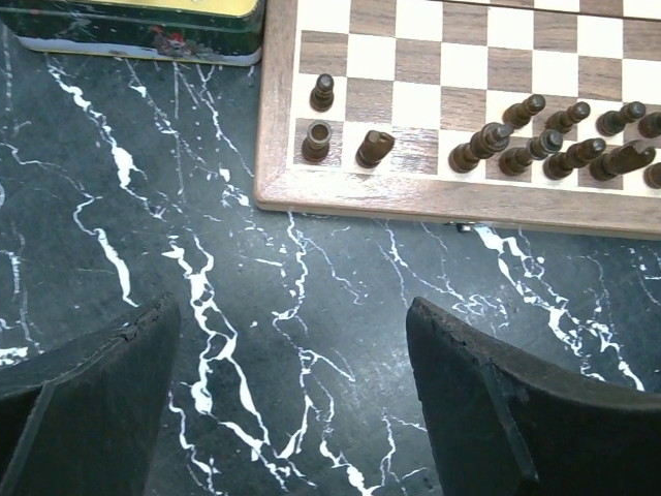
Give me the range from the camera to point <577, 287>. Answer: I'd say 31.6 cm.
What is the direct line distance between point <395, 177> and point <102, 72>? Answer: About 21.0 cm, straight-line.
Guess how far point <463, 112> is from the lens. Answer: Maybe 29.4 cm.
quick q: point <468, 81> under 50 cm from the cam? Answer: yes
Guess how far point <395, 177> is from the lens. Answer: About 28.4 cm from the camera.
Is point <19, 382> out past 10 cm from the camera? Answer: no
